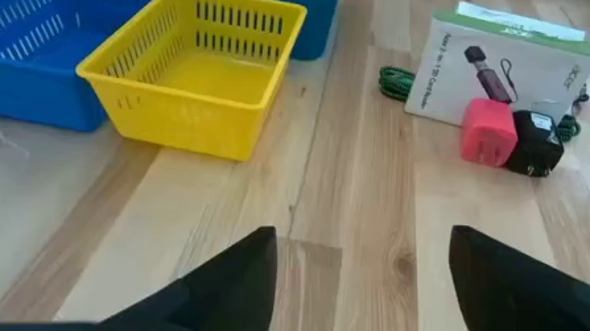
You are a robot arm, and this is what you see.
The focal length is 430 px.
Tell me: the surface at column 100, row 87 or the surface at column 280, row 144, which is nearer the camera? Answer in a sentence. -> Checking the surface at column 100, row 87 against the surface at column 280, row 144, the one with less depth is the surface at column 100, row 87.
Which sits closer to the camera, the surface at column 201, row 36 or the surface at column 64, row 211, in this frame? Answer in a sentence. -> Of the surface at column 201, row 36 and the surface at column 64, row 211, the shallower in depth is the surface at column 64, row 211.
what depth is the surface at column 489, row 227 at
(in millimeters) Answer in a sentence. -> In this image, the depth of the surface at column 489, row 227 is roughly 267 mm.
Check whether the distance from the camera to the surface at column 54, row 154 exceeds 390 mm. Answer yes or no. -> no
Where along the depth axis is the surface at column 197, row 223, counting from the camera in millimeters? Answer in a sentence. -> The surface at column 197, row 223 is at a depth of 254 mm.
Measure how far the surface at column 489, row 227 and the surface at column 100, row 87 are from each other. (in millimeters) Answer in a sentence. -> The distance separating the surface at column 489, row 227 and the surface at column 100, row 87 is roughly 252 mm.
